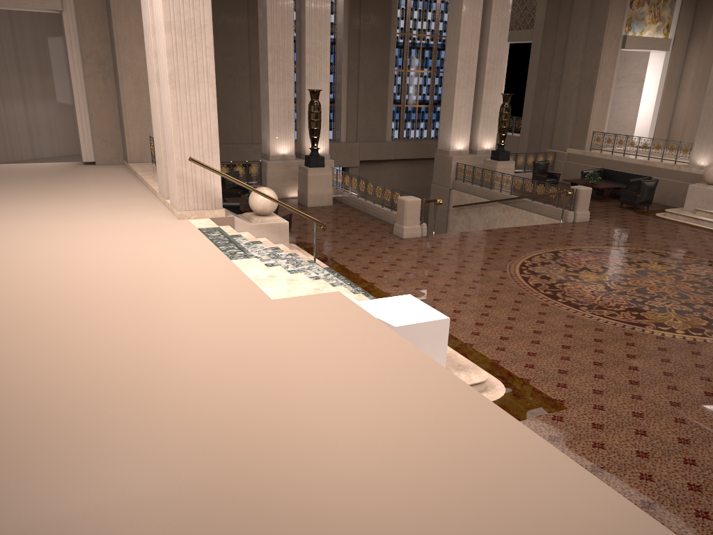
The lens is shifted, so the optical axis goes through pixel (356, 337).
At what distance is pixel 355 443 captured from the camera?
12.9ft

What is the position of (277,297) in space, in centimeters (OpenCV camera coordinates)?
(-83, -42, 643)

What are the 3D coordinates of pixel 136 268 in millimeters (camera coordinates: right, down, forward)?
(-2594, -817, 7220)

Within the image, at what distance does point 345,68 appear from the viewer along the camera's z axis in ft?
76.5

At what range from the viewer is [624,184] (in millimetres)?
18159

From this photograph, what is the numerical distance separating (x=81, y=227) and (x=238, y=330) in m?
4.75

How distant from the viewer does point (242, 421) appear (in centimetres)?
413

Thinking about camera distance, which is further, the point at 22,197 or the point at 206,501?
the point at 22,197

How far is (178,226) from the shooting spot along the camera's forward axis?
9.20 meters

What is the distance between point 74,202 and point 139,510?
8854mm

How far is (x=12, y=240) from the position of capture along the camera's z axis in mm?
8190

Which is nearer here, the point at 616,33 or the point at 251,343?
the point at 251,343

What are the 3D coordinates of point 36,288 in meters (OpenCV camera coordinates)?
(-3.37, -0.52, 6.46)

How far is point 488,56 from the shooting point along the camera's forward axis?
18.2 m

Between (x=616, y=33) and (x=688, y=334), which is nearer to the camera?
(x=688, y=334)

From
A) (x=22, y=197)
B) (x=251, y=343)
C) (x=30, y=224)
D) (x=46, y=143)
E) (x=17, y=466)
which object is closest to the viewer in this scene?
(x=17, y=466)

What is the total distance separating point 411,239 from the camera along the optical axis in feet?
42.2

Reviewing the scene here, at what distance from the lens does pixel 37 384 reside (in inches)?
178

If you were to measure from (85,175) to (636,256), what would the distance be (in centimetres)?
1163

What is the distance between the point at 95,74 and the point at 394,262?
853 cm

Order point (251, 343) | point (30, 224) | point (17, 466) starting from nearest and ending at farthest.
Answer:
1. point (17, 466)
2. point (251, 343)
3. point (30, 224)

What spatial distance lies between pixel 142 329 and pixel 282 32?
12.5 meters

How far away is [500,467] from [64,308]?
4467 mm
